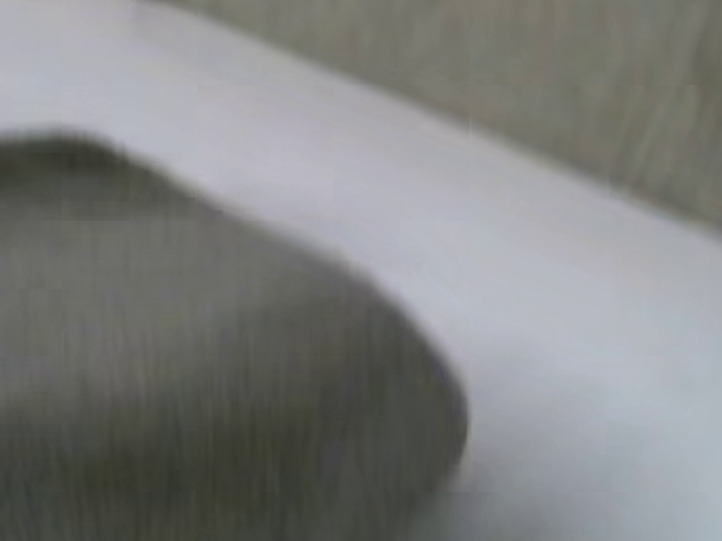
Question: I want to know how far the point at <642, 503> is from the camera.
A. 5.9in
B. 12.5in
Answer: B

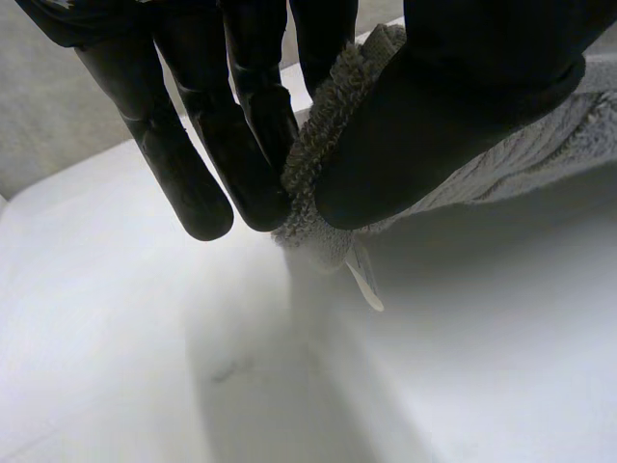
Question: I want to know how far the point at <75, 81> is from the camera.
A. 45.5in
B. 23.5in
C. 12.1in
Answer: B

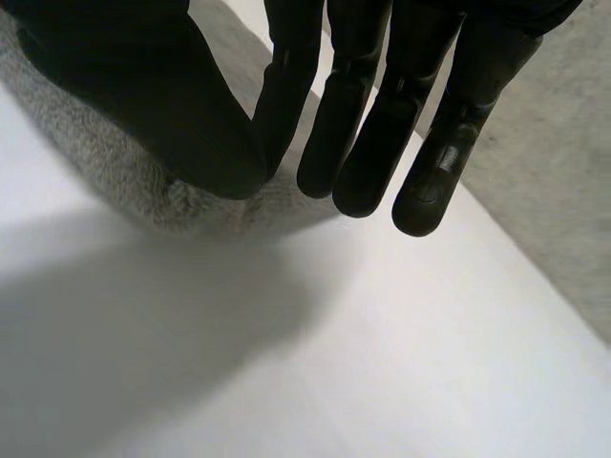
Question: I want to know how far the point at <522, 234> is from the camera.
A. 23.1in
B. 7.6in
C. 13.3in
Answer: A

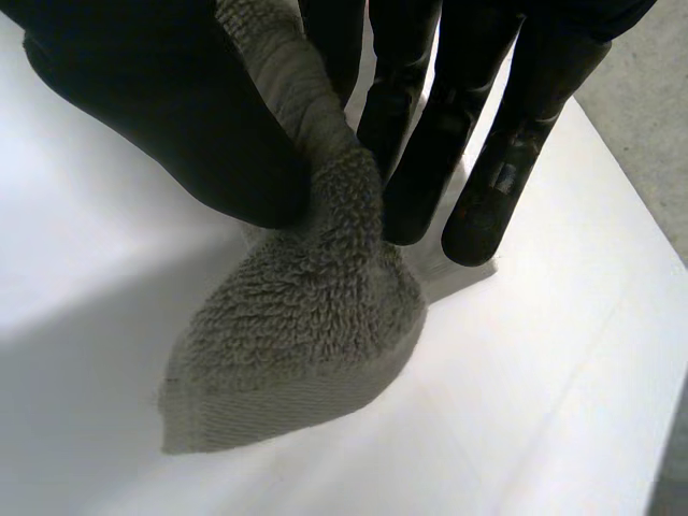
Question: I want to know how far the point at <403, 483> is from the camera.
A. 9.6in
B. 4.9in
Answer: A

